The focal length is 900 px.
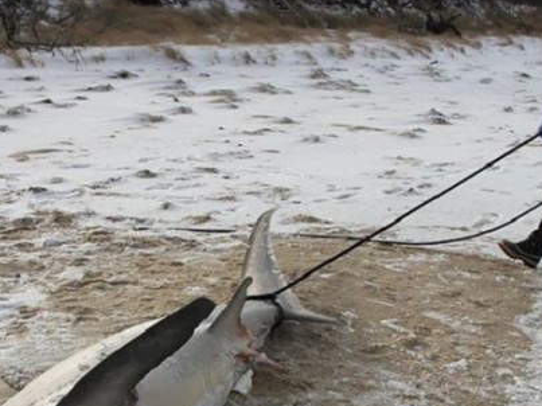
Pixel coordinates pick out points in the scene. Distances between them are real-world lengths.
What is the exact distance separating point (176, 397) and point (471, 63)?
18128 millimetres

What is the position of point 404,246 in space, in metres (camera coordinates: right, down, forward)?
(0.79, 0.26, 5.45)

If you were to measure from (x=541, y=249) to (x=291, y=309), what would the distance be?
5.71ft

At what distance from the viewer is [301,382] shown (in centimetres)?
360

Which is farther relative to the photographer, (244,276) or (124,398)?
(244,276)

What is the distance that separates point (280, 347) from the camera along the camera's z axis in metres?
3.91

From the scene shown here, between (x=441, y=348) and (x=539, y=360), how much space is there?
1.34 ft

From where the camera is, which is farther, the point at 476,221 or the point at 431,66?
the point at 431,66

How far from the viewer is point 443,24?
88.6ft

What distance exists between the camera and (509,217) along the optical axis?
6.27 metres

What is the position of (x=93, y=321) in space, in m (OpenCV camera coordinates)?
(-0.81, 0.55, 4.09)

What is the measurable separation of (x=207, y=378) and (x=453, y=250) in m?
2.66

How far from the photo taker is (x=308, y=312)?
13.5ft

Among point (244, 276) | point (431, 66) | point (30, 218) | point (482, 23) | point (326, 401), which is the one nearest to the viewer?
point (326, 401)

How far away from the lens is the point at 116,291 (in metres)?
4.51

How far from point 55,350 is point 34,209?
7.83 feet

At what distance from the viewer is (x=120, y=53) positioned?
15.6 metres

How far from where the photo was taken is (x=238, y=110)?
10959 mm

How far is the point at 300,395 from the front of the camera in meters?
3.49

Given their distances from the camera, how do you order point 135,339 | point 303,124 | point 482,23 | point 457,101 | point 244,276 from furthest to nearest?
point 482,23, point 457,101, point 303,124, point 244,276, point 135,339

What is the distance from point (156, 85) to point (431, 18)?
16223mm

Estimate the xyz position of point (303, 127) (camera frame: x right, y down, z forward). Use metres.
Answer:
(0.35, -0.84, 10.06)

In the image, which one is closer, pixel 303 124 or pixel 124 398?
pixel 124 398
